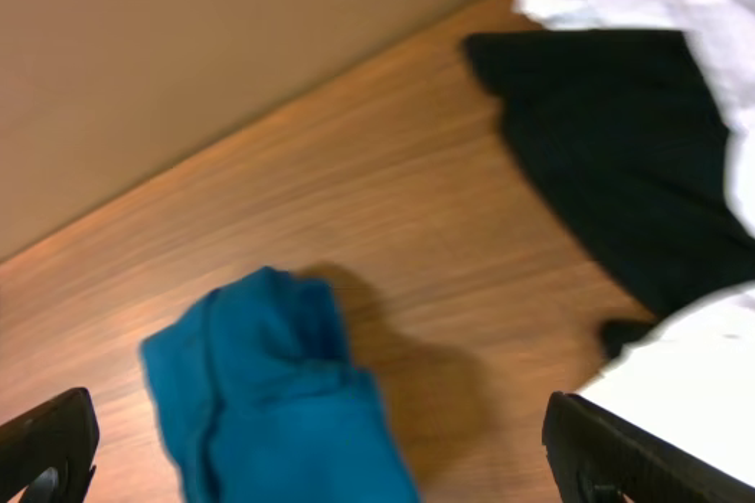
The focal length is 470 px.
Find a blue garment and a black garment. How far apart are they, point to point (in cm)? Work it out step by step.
Blue garment: at (274, 431), depth ≈ 30.2 cm
Black garment: at (614, 130), depth ≈ 32.2 cm
Difference across the image ≈ 30.7 cm
Depth difference = 32.2 − 30.2 = 2.0 cm
Straight-line distance = √(difference across the image² + depth difference²) = √(30.7² + 2.0²) = 30.8 cm
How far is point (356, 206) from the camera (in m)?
0.42
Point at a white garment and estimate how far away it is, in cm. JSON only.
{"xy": [698, 385], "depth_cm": 26.6}
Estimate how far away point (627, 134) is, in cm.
31.7
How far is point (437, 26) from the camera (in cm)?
42.3
